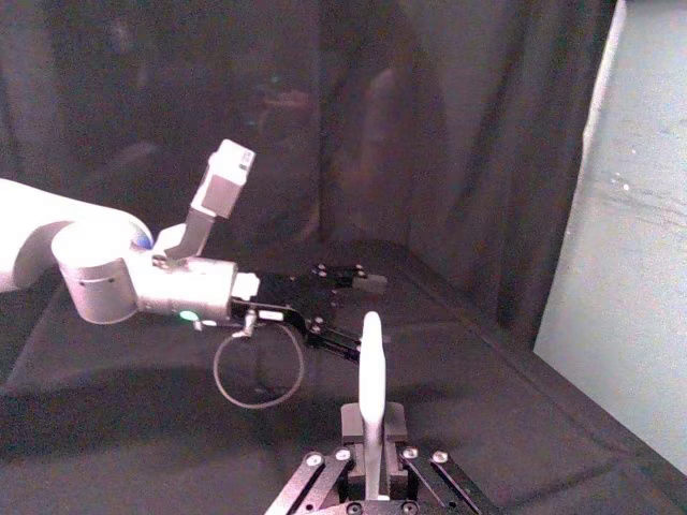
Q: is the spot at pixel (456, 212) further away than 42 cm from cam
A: Yes.
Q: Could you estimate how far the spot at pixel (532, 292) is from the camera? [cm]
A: ~88.5 cm.
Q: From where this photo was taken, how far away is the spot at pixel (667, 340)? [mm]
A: ~694 mm.
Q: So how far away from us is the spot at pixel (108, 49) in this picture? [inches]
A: ~26.9 in.
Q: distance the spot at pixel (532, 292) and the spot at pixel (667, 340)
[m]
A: ~0.245 m.
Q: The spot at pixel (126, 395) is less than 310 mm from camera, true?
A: No.
